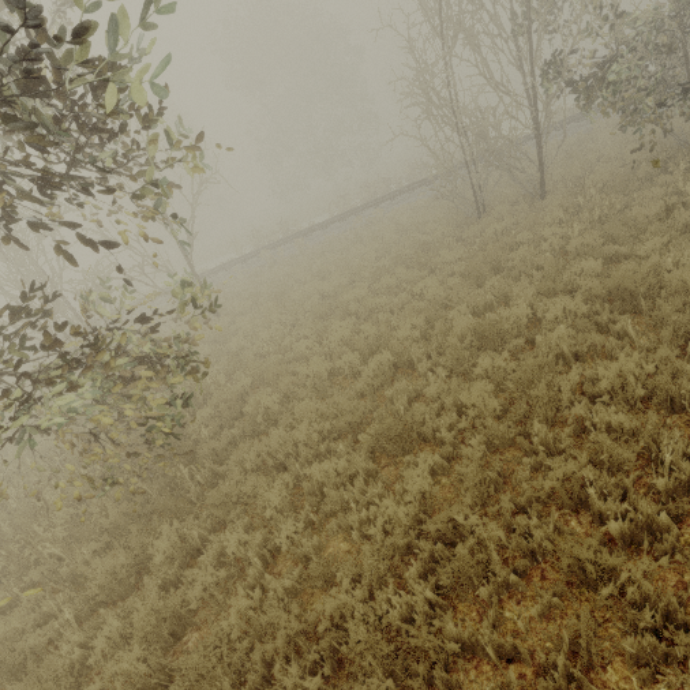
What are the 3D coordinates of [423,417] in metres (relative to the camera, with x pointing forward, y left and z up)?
(6.30, -1.16, -1.08)

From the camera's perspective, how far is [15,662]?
16.4 ft

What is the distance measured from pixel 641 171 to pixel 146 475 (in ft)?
44.7

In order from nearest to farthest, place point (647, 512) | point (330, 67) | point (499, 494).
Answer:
1. point (647, 512)
2. point (499, 494)
3. point (330, 67)

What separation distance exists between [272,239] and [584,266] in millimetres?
23799

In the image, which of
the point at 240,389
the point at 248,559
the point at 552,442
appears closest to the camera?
the point at 552,442

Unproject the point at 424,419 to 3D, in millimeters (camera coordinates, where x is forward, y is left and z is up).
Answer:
(6313, -1183, -1102)

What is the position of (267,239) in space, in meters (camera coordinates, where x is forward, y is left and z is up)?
(29.30, 4.98, 6.86)

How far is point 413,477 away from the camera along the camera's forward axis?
4.93 meters

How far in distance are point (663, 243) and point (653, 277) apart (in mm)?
1847

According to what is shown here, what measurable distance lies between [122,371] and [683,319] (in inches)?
301

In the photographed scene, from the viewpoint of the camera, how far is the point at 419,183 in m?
24.9

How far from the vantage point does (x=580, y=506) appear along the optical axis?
4.23 metres

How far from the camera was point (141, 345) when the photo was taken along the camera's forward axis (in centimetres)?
645

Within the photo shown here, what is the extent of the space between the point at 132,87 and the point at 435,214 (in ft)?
52.8

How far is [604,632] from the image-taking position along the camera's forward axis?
10.5ft

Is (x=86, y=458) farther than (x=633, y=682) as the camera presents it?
Yes

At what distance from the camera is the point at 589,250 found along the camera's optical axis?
8.62 meters

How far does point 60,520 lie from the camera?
6954 millimetres

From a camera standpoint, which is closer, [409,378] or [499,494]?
[499,494]

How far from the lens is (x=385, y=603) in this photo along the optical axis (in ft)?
12.8

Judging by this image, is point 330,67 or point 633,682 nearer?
point 633,682

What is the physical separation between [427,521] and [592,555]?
1462mm
